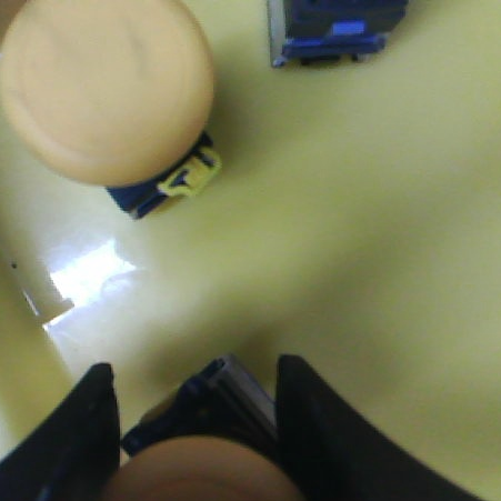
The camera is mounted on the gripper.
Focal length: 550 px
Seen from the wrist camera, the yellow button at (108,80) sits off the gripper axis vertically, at 7 cm up.
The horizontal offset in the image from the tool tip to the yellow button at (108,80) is 2 cm left.
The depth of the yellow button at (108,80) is 10 cm.
